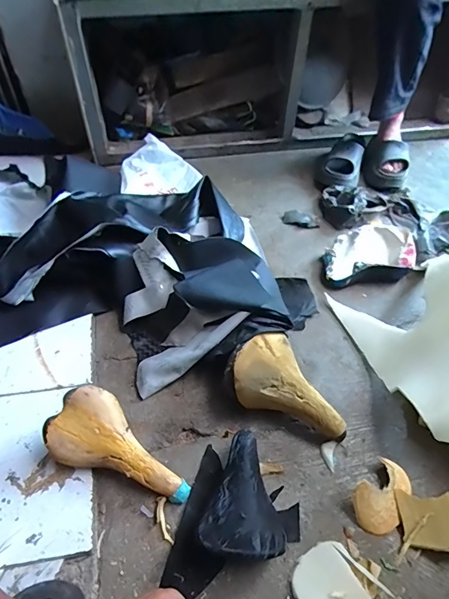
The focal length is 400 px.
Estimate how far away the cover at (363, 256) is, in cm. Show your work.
Endpoints: (320, 260), (416, 248)
Physical size ≈ 23.1 cm
Apparent size = √((416 − 320)² + (260 − 248)²) = 97 px
Depth = focal length × physical size ÷ apparent size = 400 × 23.1 ÷ 97 = 95.3 cm
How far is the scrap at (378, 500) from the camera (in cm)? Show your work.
Endpoints: (394, 462), (365, 531)
Physical size ≈ 12.2 cm
Apparent size = √((394 − 365)² + (531 − 462)²) = 75 px
Depth = focal length × physical size ÷ apparent size = 400 × 12.2 ÷ 75 = 65.1 cm
